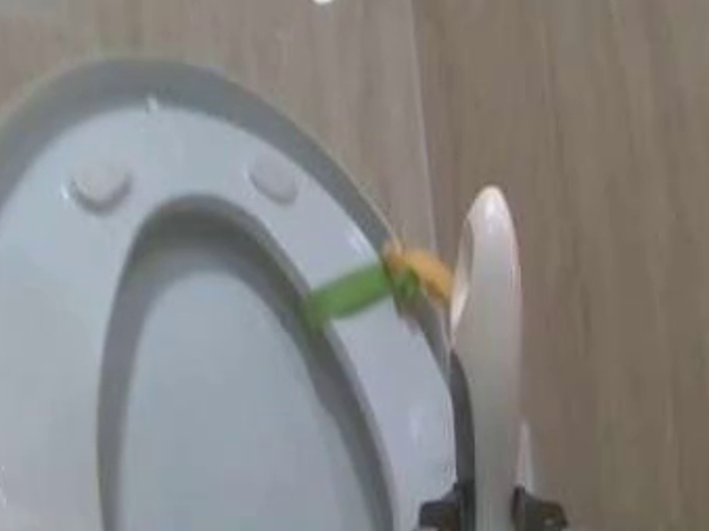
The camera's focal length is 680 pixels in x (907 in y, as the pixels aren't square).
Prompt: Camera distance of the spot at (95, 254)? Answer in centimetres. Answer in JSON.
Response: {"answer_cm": 51.6}

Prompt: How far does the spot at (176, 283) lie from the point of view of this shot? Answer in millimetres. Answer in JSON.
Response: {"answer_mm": 559}

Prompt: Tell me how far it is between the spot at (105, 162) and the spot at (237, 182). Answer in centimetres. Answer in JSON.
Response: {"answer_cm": 9.8}

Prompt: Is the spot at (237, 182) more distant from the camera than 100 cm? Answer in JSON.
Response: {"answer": false}

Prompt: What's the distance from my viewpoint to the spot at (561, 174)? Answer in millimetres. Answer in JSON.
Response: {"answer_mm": 867}

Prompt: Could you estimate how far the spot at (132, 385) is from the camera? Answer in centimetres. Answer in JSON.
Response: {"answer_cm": 51.8}

